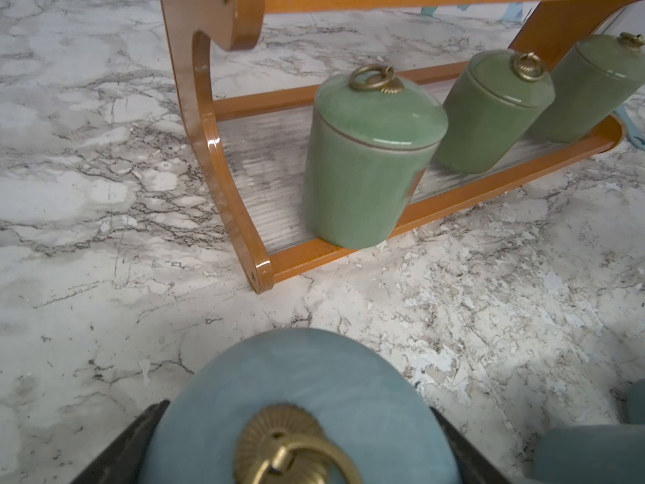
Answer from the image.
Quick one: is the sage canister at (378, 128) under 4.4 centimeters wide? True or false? False
